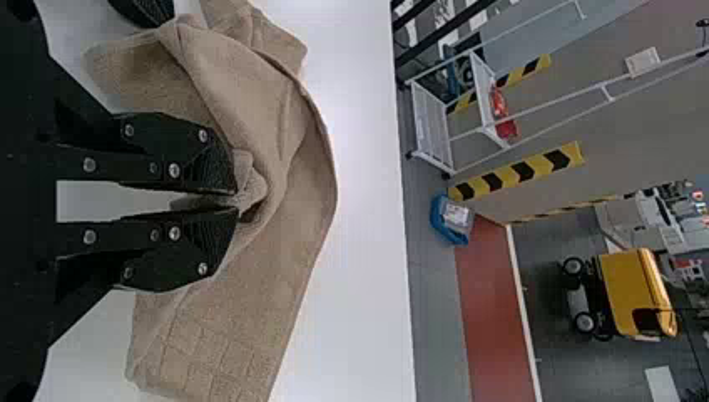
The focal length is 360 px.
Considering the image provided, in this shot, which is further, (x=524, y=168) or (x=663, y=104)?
(x=524, y=168)

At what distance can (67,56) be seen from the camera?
1.071 feet

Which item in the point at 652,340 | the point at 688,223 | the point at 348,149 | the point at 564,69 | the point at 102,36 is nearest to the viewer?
the point at 102,36

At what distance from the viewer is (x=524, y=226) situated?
10.660 ft

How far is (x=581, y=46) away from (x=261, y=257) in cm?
231.8

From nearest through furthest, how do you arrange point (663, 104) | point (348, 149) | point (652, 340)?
point (348, 149) < point (663, 104) < point (652, 340)

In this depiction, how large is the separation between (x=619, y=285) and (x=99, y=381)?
3.97m

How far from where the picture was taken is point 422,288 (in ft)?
6.24

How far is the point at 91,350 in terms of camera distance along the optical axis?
0.28 meters

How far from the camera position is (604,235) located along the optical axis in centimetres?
571.1

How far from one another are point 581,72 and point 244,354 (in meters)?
2.27

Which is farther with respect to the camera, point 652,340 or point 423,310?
point 652,340

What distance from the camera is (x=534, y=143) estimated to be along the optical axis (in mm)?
2040

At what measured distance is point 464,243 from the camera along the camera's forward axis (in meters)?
2.21

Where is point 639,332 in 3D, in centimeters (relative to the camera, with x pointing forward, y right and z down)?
(308.6, 240.0, 114.0)

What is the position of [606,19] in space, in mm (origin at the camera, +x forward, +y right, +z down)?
(1958, 1341, -980)

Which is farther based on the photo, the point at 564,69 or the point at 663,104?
the point at 564,69

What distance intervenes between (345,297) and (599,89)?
203.7 centimetres

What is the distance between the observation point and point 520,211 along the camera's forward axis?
2587 millimetres

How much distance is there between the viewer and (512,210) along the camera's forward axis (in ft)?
8.41

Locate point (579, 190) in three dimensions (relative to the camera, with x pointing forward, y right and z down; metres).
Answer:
(2.254, 1.371, -0.058)

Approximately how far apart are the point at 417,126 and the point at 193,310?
2045 millimetres

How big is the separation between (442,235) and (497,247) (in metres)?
0.76
